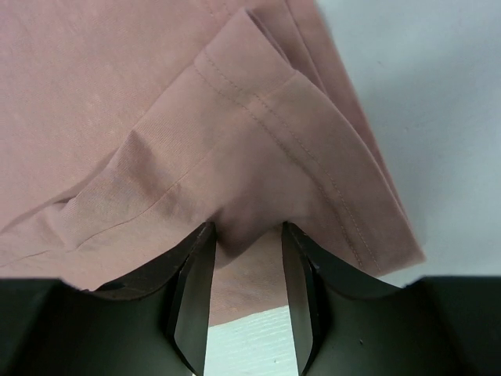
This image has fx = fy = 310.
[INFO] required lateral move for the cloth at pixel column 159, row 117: left
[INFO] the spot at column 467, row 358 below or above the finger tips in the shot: below
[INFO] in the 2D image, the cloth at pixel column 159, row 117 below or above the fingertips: above
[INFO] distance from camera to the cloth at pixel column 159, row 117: 132mm
